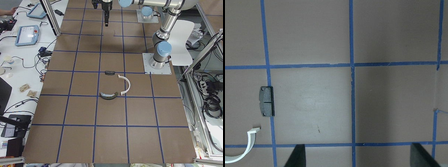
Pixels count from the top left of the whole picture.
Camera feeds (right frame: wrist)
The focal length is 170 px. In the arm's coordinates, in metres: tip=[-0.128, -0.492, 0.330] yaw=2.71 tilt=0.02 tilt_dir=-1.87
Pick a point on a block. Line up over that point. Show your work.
Block: pixel (266, 101)
Where the gripper would land: (349, 94)
Gap right in the image ~ -0.238 m
Gap up in the image ~ -0.015 m
Image right, in the arm's axes = (cos(yaw), sin(yaw)) = (cos(2.71), sin(2.71)) = (-0.908, 0.418)
Image up, in the arm's axes = (-sin(yaw), cos(yaw)) = (-0.418, -0.908)
Move = gap right * image right + gap up * image up = -0.238 * (-0.908, 0.418) + (-0.015) * (-0.418, -0.908) = (0.222, -0.086) m
Target = tip + move = (-0.128, -0.492) + (0.222, -0.086) = (0.094, -0.578) m
Distance to move = sqrt(0.222**2 + (-0.086)**2) = 0.238 m
Lined up before moving (within 0.02 m)? 0.238 >= 0.02, so no
